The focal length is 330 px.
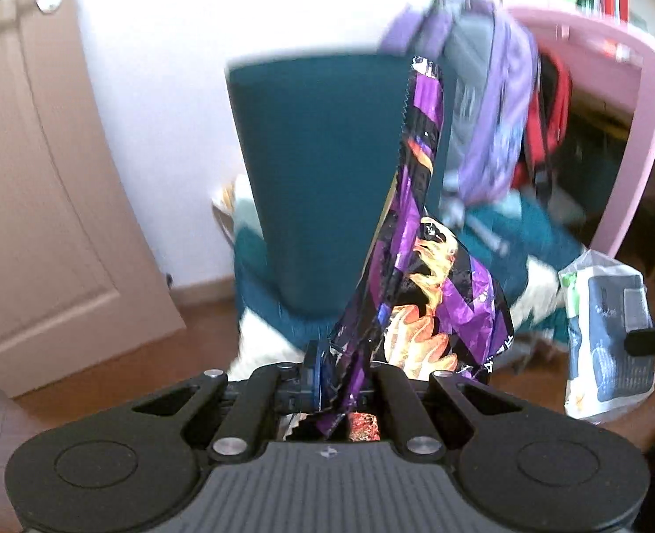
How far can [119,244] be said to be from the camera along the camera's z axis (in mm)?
657

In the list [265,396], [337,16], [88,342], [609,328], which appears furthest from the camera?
[88,342]

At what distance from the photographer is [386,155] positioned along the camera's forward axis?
273 mm

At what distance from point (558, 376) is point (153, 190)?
1.131 m

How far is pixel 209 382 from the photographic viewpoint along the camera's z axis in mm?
87

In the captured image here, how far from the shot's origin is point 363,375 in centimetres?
9.7

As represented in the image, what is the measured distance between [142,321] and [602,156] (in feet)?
4.514

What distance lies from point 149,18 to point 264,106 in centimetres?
54.1

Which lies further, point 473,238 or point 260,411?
point 473,238

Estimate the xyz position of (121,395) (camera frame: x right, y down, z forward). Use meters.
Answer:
(-0.562, 0.351, 0.727)

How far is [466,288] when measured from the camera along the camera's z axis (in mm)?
199

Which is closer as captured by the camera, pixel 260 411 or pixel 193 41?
pixel 260 411

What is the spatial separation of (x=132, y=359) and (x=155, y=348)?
8.2 cm

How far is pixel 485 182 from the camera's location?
510 millimetres

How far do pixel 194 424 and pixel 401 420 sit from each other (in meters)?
0.049

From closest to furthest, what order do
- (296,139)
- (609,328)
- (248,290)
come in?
(609,328) → (296,139) → (248,290)

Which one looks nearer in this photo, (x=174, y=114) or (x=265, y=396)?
(x=265, y=396)

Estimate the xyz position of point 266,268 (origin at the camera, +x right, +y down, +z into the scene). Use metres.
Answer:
(-0.089, 0.003, 0.483)

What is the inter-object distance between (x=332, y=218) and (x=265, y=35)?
0.518 meters

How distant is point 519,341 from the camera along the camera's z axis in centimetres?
65.0

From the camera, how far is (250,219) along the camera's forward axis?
0.588 metres

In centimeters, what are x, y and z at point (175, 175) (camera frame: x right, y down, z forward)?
(-35.9, -21.5, 70.2)

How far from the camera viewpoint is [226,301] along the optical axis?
0.969 m
